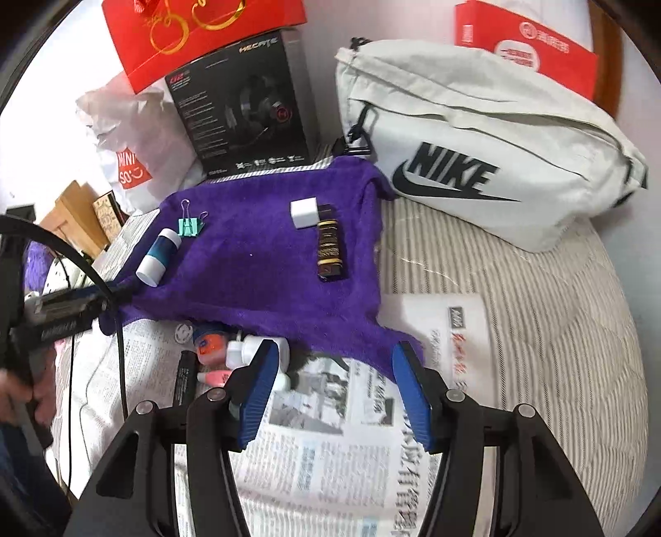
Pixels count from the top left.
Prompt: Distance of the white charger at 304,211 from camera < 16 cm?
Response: No

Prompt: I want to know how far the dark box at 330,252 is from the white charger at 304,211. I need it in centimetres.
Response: Measured in 3D, the distance from the dark box at 330,252 to the white charger at 304,211 is 6.0 cm.

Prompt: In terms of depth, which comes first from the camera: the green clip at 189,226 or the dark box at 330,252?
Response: Of the green clip at 189,226 and the dark box at 330,252, the lower depth value goes to the dark box.

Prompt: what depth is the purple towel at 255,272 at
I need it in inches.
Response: Relative to the camera, the purple towel at 255,272 sits at a depth of 10.3 in.

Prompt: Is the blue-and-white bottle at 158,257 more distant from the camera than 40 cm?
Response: No

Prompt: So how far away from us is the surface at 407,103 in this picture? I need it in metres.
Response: Looking through the camera, the surface at 407,103 is about 0.215 m away.

